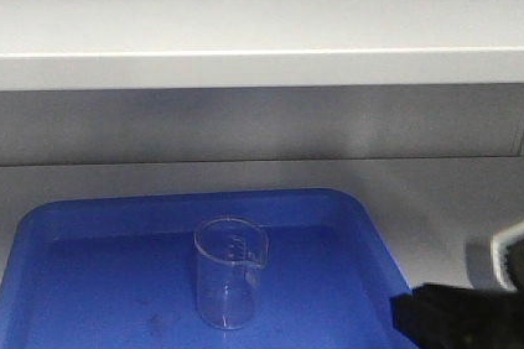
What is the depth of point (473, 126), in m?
0.744
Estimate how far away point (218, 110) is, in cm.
71.8
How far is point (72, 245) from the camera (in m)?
0.588
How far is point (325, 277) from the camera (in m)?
0.551
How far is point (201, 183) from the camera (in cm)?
68.9
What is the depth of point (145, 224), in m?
0.600
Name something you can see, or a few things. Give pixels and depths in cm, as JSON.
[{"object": "clear glass beaker", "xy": [227, 287], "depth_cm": 52.6}, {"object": "blue plastic tray", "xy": [96, 302], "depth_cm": 52.2}]
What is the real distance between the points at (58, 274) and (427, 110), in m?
0.463
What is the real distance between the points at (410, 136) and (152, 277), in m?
0.376
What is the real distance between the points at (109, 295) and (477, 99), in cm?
48.7
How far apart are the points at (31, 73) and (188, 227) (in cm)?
34.6
